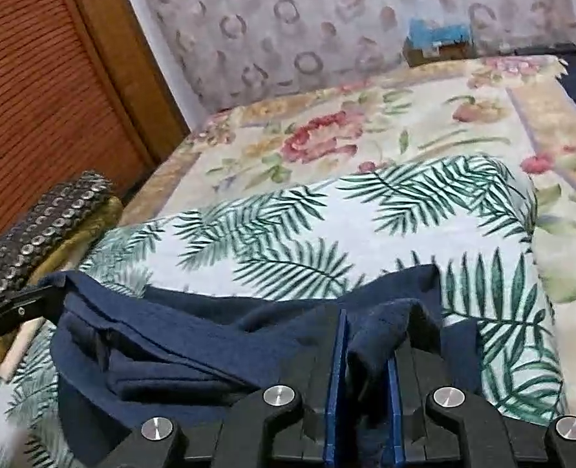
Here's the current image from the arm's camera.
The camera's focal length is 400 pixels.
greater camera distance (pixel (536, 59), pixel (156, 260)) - pixel (536, 59)
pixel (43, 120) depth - 1022 millimeters
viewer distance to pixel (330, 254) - 289 millimeters
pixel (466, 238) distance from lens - 244 millimeters
